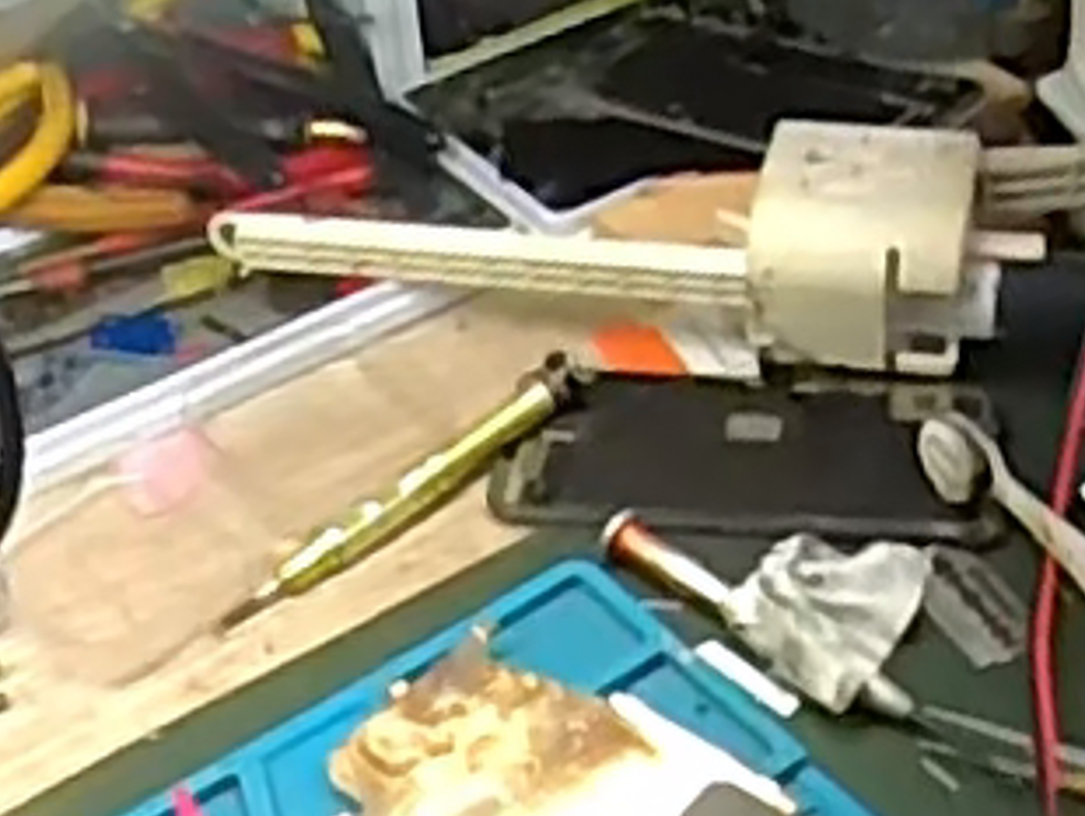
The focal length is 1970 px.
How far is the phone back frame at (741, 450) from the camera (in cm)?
53.4
